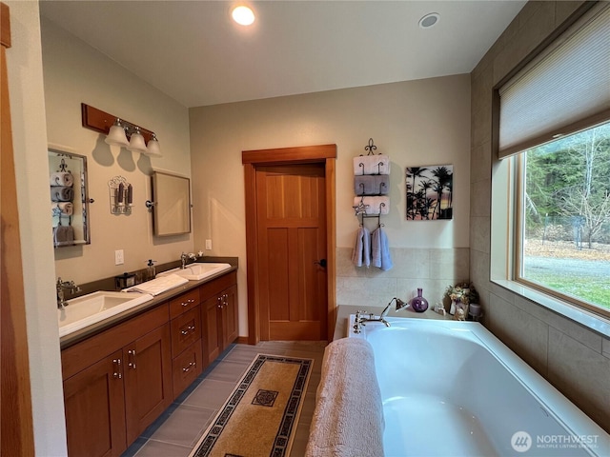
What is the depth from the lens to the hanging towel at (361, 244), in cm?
227.9
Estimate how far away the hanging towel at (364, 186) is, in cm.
225.8
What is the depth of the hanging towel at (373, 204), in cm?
225.6
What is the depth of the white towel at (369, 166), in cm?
223.4
